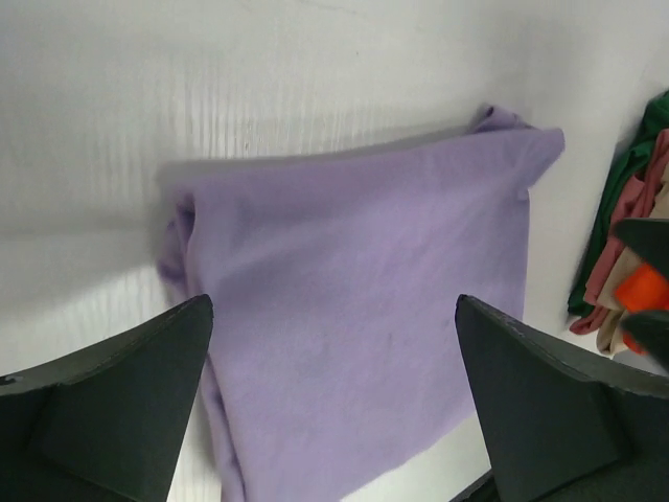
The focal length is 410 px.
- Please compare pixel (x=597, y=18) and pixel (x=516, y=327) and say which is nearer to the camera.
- pixel (x=516, y=327)
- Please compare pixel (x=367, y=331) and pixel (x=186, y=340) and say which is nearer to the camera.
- pixel (x=186, y=340)
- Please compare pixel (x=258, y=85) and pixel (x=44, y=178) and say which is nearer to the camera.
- pixel (x=44, y=178)
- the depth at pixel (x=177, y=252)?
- about 6.3 inches
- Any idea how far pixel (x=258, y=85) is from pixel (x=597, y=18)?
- about 10.3 inches
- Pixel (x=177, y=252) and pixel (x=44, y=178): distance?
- about 2.0 inches
